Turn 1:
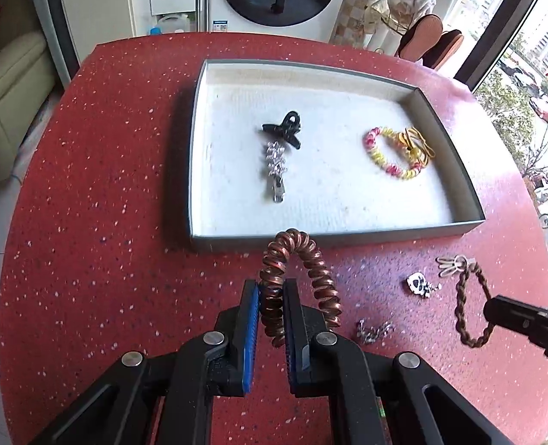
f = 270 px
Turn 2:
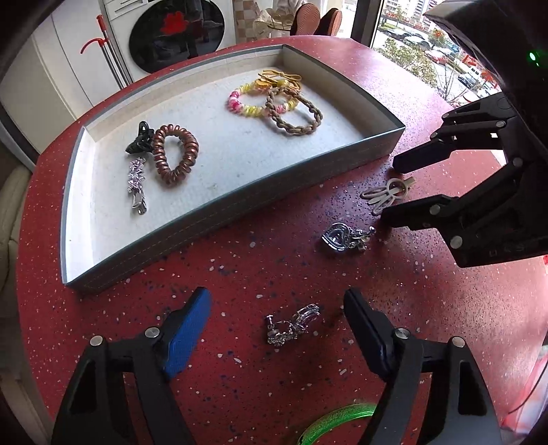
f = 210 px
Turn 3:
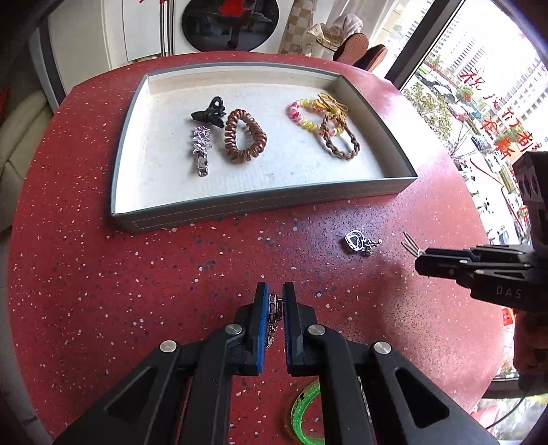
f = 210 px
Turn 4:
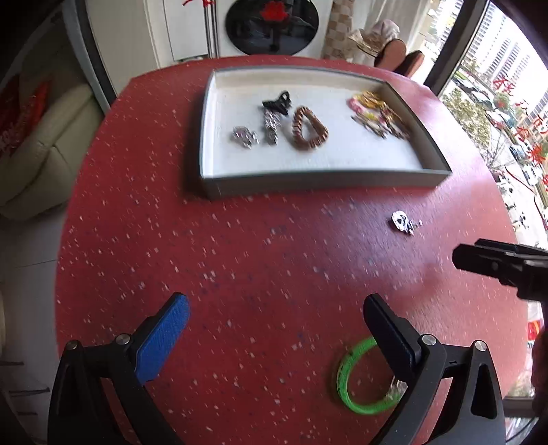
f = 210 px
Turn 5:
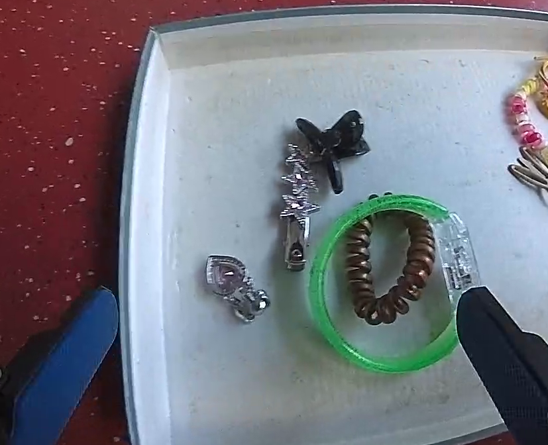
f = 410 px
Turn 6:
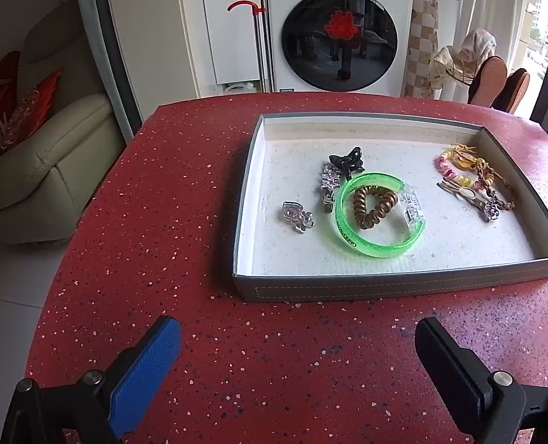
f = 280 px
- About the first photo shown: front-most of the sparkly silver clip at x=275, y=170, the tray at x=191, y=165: the tray
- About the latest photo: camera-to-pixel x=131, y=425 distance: 6.1 cm
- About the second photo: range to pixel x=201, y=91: 19.8 cm
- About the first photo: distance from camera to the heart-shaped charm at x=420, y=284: 20.9 cm
